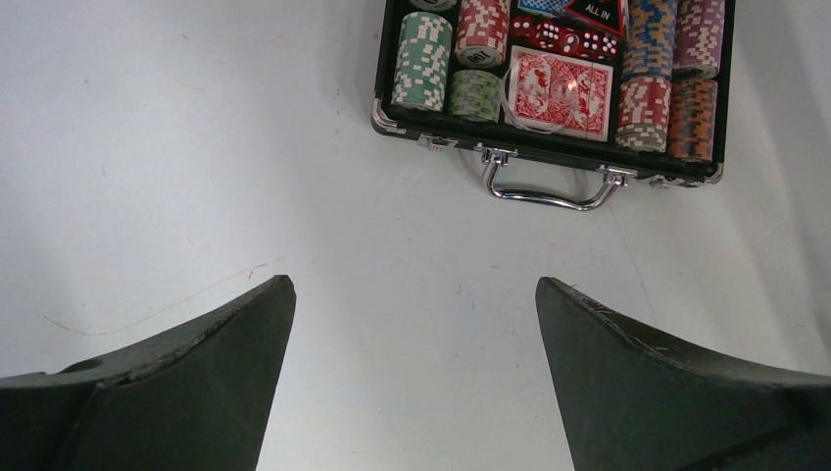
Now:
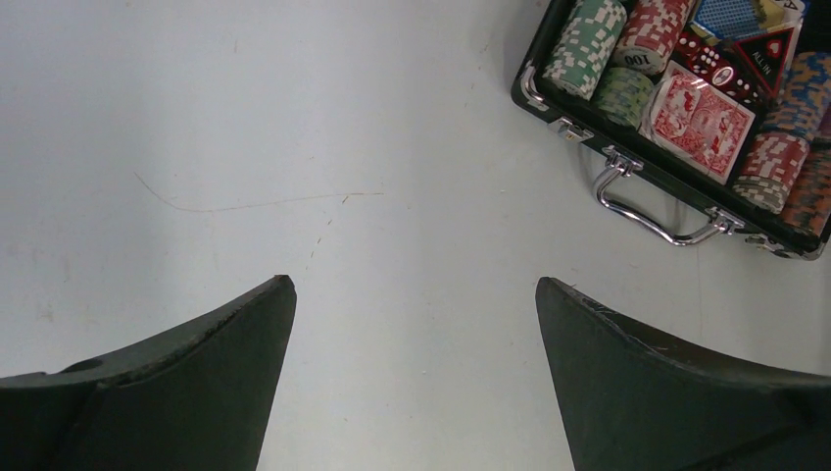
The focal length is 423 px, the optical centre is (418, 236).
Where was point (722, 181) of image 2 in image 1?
[603, 138]
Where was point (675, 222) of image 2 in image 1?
[579, 188]
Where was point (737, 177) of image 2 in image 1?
[616, 129]
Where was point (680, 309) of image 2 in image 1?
[613, 268]
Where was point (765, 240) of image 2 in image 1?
[663, 180]
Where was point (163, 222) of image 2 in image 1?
[85, 352]
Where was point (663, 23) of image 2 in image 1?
[485, 18]
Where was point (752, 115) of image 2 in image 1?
[609, 68]
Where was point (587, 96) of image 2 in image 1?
[437, 107]
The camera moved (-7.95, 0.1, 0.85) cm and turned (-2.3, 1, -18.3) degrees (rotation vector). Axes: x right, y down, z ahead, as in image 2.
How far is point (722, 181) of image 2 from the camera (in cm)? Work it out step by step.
In image 1: (603, 138)
Lens distortion: small
Corrected for the turn = (603, 138) rotated by (2.3, -1, 18.3) degrees = (620, 183)
Shift in x = 620 - 722 = -102 px
Pixels from centre = 620 - 418 = 202 px
Depth = (focal length * move right - pixels from centre * move ahead) / shift = (423 * (-7.95) - 202 * 0.85) / (-102) = (-3362.85 - 171.7) / (-102) = -3534.55 / (-102) = 34.7 cm
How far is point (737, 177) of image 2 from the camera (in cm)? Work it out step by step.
In image 1: (616, 129)
Lens distortion: small
Corrected for the turn = (616, 129) rotated by (2.3, -1, 18.3) degrees = (635, 179)
Shift in x = 635 - 737 = -102 px
Pixels from centre = 635 - 418 = 217 px
Depth = (focal length * move right - pixels from centre * move ahead) / shift = (423 * (-7.95) - 217 * 0.85) / (-102) = (-3362.85 - 184.45) / (-102) = -3547.3 / (-102) = 34.8 cm
